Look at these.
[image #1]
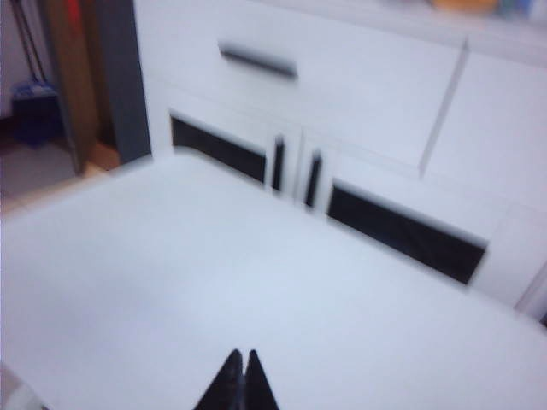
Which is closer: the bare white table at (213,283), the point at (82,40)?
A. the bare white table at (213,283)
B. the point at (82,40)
A. the bare white table at (213,283)
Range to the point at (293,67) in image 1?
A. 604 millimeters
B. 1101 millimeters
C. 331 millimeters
A. 604 millimeters
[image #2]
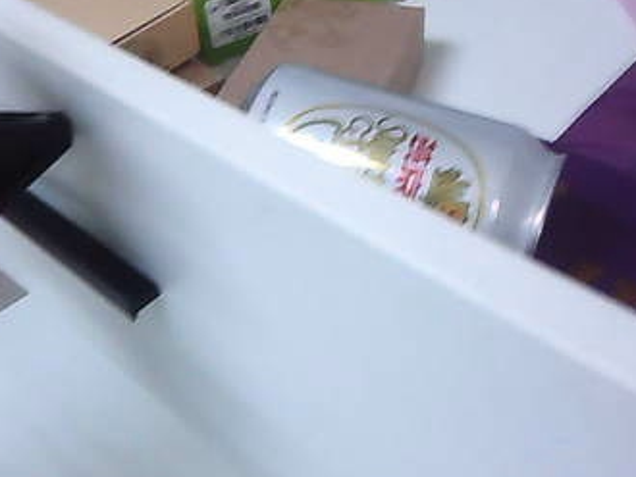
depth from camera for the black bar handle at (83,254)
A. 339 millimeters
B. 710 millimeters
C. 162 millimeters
A. 339 millimeters
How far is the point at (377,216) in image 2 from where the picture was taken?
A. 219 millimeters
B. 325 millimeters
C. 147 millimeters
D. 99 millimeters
A. 219 millimeters
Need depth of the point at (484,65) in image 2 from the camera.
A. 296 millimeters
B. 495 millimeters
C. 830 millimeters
B. 495 millimeters
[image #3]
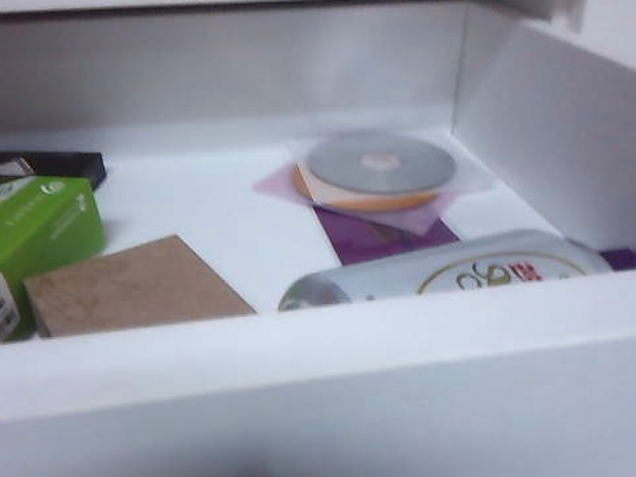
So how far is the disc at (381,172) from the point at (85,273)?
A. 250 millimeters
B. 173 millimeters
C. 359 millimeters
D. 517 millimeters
A. 250 millimeters
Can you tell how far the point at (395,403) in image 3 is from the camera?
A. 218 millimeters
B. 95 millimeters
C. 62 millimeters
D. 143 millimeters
B. 95 millimeters
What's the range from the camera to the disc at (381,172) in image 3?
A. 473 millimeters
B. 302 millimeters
A. 473 millimeters
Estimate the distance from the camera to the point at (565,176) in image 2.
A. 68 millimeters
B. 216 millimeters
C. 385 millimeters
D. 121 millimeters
C. 385 millimeters
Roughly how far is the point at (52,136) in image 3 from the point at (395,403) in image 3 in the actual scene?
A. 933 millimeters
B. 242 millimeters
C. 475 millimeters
C. 475 millimeters
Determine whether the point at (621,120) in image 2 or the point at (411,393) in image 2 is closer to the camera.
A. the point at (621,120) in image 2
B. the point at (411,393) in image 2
B. the point at (411,393) in image 2
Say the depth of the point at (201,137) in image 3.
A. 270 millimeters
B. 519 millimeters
B. 519 millimeters
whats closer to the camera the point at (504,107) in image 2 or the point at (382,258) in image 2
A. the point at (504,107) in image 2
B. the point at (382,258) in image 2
B. the point at (382,258) in image 2
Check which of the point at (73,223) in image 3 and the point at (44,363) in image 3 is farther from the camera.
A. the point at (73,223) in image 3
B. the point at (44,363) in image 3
A. the point at (73,223) in image 3
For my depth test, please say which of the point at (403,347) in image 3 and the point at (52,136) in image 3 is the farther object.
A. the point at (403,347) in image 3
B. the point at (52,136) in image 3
B. the point at (52,136) in image 3
